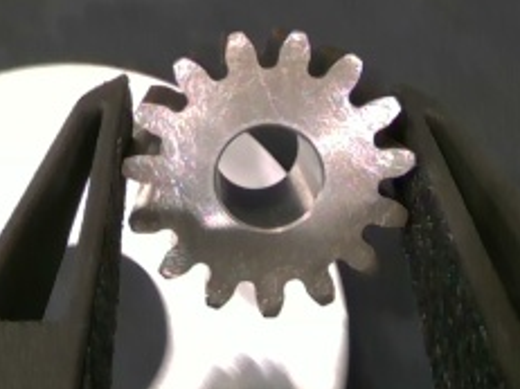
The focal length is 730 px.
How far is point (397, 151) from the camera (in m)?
0.106
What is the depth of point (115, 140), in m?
0.109
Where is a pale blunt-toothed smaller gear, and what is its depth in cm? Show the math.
Location: (269, 232)
Edge pixels: (131, 179), (408, 169)
Apparent size = sqrt((408 - 131)**2 + (179 - 169)**2) = 277 px
Actual size ~ 4.0 cm
Depth = focal length * actual size / apparent size = 730 * 4.0 / 277 = 10.5 cm
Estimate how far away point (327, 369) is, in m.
0.188
